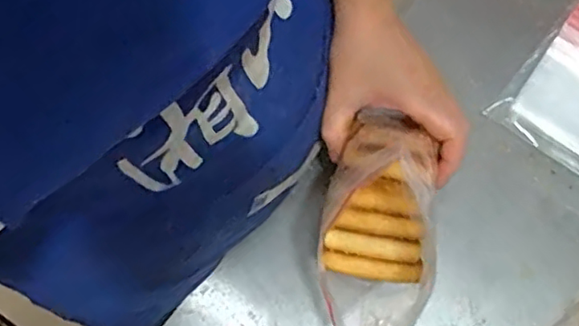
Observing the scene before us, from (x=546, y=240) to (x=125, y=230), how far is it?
1.177 ft

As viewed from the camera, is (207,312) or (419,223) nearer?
(419,223)

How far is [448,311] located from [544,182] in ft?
0.486

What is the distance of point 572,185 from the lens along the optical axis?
547mm

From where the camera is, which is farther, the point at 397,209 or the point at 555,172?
the point at 555,172

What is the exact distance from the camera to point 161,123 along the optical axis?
0.331 metres

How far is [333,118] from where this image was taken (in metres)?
0.461

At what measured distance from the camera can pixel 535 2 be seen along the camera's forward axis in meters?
0.611

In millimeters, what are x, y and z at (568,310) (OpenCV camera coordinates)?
(239, 126, 514)

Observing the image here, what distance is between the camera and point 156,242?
1.370ft

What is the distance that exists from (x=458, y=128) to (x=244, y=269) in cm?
22.3

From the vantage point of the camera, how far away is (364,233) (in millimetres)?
430

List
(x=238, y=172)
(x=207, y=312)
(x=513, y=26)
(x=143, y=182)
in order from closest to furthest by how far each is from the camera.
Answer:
(x=143, y=182)
(x=238, y=172)
(x=207, y=312)
(x=513, y=26)

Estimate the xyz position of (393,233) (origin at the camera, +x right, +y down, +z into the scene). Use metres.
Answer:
(0.072, 0.049, 0.425)

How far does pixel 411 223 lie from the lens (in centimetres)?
42.1

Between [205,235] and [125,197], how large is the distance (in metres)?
0.079

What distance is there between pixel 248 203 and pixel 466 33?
1.005 feet

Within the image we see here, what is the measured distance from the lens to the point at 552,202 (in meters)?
0.547

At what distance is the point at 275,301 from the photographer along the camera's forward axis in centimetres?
53.7

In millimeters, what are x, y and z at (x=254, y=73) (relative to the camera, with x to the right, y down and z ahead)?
(-22, -56, 400)

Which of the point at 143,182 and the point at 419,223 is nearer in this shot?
the point at 143,182

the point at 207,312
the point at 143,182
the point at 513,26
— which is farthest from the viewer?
the point at 513,26
